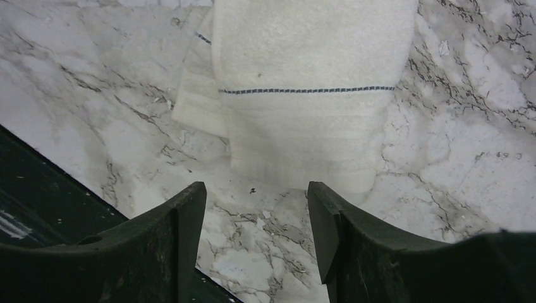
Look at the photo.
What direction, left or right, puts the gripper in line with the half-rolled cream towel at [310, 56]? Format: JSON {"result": "right"}
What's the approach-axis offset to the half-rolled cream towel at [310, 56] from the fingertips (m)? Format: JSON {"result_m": 0.081}
